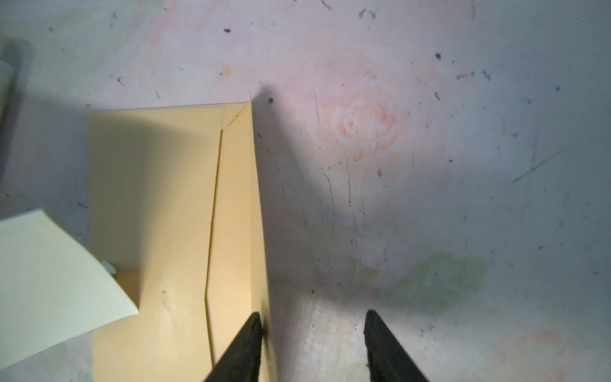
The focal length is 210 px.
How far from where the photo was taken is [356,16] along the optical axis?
122mm

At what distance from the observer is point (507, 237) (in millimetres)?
115

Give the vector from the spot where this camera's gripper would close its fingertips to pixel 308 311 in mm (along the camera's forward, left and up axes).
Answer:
(31, 0, -10)

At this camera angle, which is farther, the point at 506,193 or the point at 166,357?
the point at 166,357

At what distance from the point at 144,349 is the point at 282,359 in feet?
0.294

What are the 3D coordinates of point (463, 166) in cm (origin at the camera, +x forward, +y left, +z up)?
(11.7, -8.3, 1.7)

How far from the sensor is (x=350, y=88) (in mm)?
123

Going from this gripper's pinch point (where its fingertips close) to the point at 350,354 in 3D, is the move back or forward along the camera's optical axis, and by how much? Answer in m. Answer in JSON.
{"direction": "forward", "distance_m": 0.029}

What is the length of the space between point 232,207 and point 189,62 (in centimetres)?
8.9

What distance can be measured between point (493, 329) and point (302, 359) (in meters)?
0.106

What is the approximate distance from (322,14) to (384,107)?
2.44 inches

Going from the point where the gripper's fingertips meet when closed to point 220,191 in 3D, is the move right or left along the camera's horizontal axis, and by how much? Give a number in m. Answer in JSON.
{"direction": "left", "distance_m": 0.054}

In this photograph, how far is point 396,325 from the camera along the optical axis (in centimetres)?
12.1

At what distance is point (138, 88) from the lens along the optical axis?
5.40 inches

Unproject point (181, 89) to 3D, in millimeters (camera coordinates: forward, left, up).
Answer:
(134, 80, 65)

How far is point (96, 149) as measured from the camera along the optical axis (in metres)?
0.140

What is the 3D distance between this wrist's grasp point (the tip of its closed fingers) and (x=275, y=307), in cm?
3.9

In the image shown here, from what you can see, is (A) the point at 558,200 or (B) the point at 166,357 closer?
(A) the point at 558,200

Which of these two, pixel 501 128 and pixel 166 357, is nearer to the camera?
pixel 501 128

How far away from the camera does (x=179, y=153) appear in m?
0.134

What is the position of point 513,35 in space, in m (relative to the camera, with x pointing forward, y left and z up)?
(0.113, -0.106, 0.082)

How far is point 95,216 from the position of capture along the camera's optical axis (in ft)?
0.461

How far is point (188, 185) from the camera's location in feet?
0.435

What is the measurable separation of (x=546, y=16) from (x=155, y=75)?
0.221 m

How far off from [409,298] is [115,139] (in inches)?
7.95
